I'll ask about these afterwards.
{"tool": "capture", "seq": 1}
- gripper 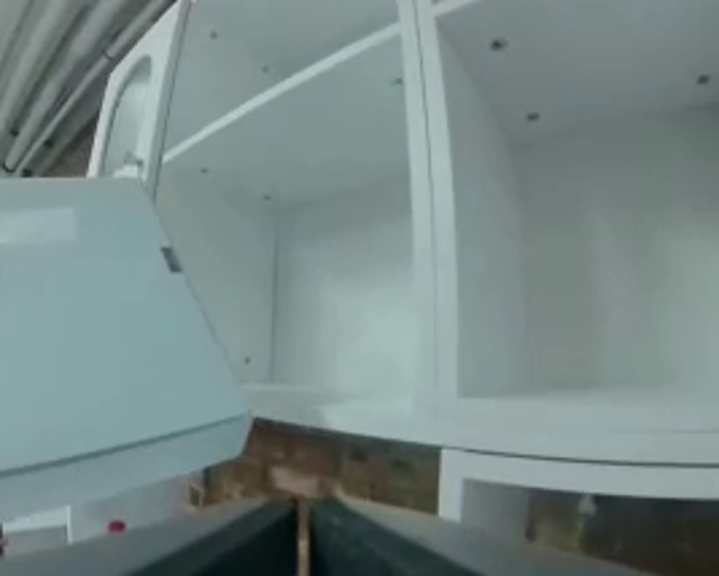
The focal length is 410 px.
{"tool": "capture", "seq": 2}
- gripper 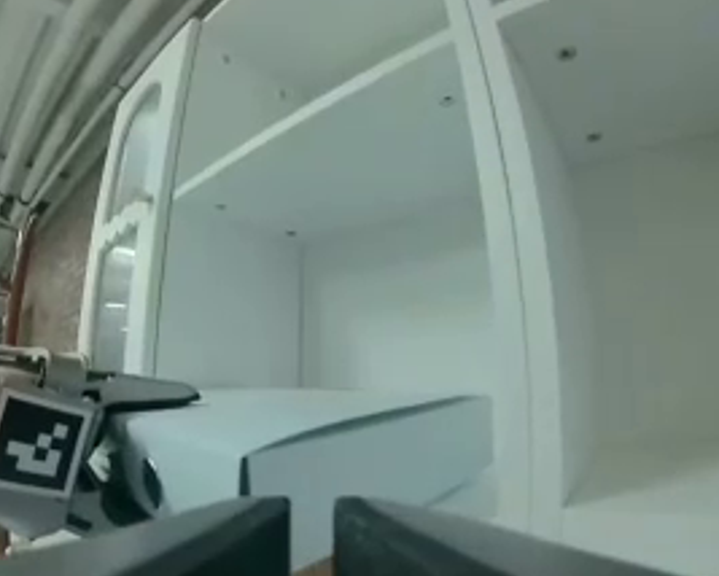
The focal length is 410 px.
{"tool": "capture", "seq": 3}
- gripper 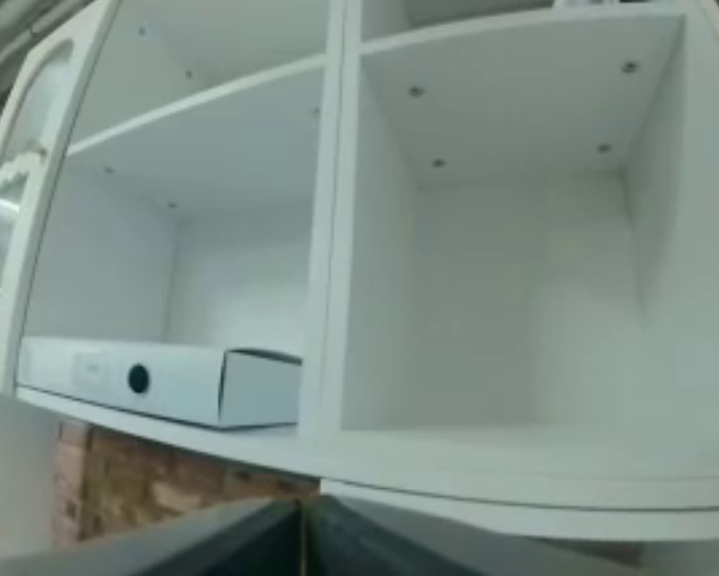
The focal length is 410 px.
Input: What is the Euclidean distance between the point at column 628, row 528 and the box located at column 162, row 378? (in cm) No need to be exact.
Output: 32 centimetres
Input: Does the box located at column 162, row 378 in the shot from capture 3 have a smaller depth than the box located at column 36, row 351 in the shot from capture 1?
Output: Nope
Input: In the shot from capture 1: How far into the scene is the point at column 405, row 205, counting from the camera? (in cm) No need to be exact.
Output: 57 centimetres
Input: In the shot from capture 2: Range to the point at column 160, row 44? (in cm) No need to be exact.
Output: 126 centimetres
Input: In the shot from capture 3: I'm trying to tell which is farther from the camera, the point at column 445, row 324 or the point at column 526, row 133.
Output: The point at column 445, row 324
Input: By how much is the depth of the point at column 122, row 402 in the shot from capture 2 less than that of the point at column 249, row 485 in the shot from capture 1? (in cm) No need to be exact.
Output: 50 centimetres
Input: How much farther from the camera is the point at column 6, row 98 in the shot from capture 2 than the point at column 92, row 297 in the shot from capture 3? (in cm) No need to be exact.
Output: 129 centimetres
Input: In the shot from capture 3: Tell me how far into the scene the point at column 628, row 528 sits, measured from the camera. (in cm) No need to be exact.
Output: 18 centimetres
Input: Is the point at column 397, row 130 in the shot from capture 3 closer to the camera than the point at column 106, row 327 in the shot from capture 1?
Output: Nope
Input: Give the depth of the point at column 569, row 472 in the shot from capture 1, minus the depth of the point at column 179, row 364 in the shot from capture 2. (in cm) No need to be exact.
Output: -25 centimetres
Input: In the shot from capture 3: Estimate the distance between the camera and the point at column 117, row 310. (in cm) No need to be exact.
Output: 53 centimetres
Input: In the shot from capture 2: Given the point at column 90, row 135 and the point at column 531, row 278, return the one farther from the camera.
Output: The point at column 90, row 135
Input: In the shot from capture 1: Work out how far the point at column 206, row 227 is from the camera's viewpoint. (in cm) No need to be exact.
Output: 58 centimetres
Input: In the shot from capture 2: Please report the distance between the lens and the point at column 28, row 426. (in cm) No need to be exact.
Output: 16 centimetres
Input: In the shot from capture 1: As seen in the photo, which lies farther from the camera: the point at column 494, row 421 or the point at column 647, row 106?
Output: The point at column 647, row 106
